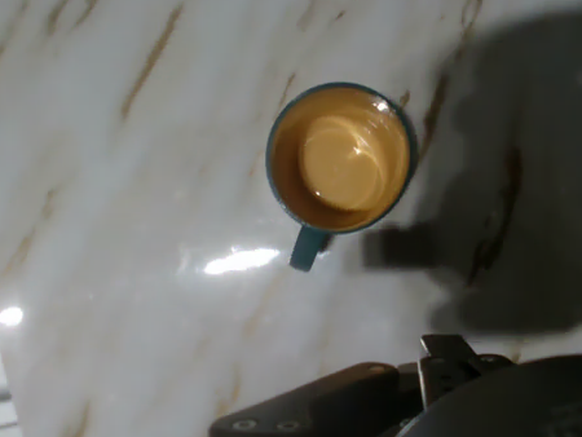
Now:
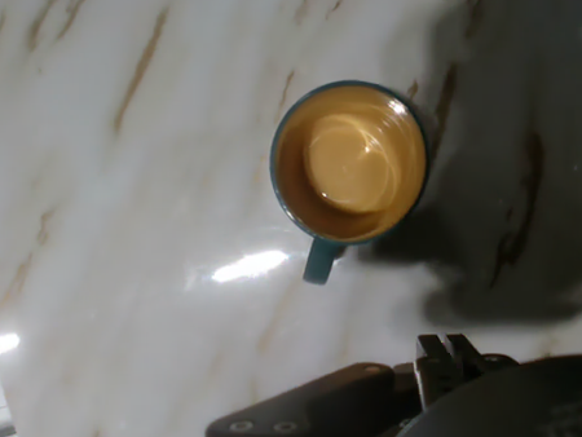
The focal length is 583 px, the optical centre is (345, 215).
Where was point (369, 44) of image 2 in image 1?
[366, 53]
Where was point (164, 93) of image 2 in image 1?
[171, 86]
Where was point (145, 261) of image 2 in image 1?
[142, 243]
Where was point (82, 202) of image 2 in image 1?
[86, 183]
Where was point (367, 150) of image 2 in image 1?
[358, 152]
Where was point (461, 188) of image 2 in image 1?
[444, 193]
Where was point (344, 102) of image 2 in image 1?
[338, 104]
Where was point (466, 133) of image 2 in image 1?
[452, 143]
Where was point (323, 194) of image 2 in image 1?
[316, 193]
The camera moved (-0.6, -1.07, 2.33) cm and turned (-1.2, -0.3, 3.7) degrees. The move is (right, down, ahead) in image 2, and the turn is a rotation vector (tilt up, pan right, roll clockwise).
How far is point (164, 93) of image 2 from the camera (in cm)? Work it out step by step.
Same point in image 1: (171, 86)
Lens distortion: small
With the camera's turn undone = (171, 86) rotated by (1.2, 0.3, -3.7) degrees = (165, 85)
Disparity in y = 85 - 93 = -8 px, too small to triangulate
Estimated depth: about 39.2 cm
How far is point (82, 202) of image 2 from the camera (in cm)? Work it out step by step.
Same point in image 1: (86, 183)
Lens distortion: small
With the camera's turn undone = (86, 183) rotated by (1.2, 0.3, -3.7) degrees = (87, 188)
Disparity in y = 188 - 202 = -14 px
Pixels from centre = 188 - 215 = -27 px
Depth = (focal length * move down - pixels from centre * move ahead) / disparity = (583 * (-1.07) - (-27) * 2.33) / (-14) = (-623.81 - (-62.91)) / (-14) = -560.9 / (-14) = 40.1 cm
